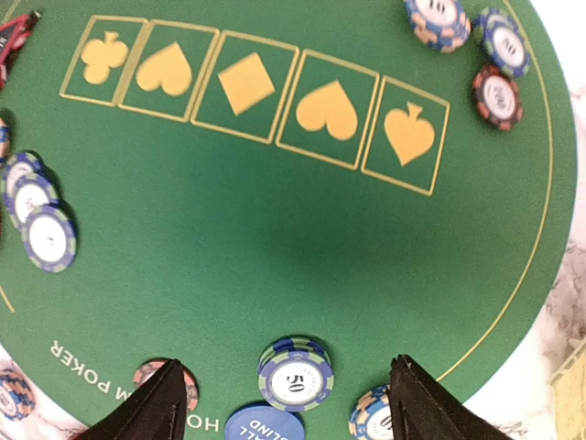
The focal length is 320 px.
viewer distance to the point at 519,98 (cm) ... 15.4
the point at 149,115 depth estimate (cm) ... 15.1
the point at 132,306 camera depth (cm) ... 15.5
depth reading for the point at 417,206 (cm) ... 16.0
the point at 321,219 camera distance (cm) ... 15.8
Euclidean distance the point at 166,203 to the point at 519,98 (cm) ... 22.2
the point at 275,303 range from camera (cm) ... 15.8
